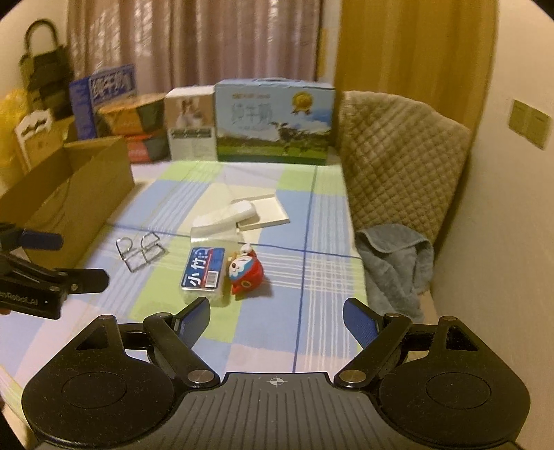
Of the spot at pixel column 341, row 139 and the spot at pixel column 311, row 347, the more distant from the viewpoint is the spot at pixel column 341, row 139.
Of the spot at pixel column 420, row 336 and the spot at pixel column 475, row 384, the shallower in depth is the spot at pixel column 475, row 384.
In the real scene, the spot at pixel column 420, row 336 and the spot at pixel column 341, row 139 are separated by 26.5 inches, point to point.
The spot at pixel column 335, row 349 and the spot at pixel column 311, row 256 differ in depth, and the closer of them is the spot at pixel column 335, row 349.
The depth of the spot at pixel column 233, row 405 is 1.9 inches.
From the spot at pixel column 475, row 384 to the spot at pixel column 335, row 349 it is 10.1 inches.
